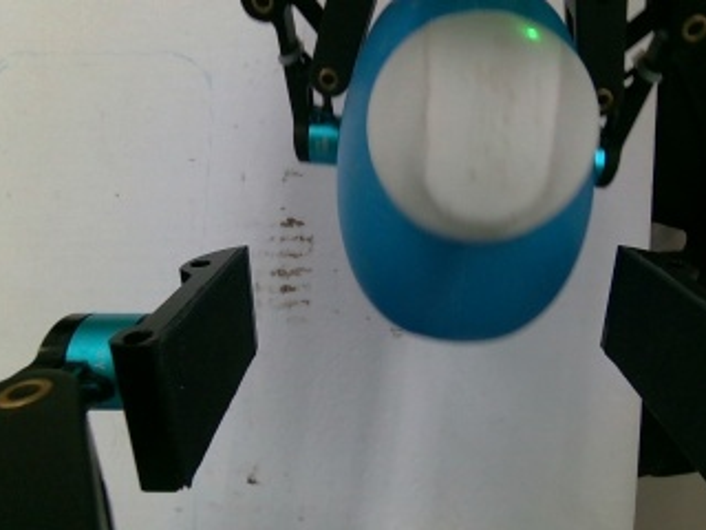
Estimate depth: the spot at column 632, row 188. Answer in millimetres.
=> It's roughly 301 mm from the lens.
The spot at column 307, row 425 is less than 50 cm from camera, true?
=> yep
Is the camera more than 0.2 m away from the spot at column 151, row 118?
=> yep
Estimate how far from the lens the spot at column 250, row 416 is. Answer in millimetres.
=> It's roughly 338 mm from the lens.
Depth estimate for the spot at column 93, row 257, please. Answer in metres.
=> The spot at column 93, row 257 sits about 0.356 m away.
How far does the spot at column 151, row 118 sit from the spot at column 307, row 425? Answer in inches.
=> 9.5 in
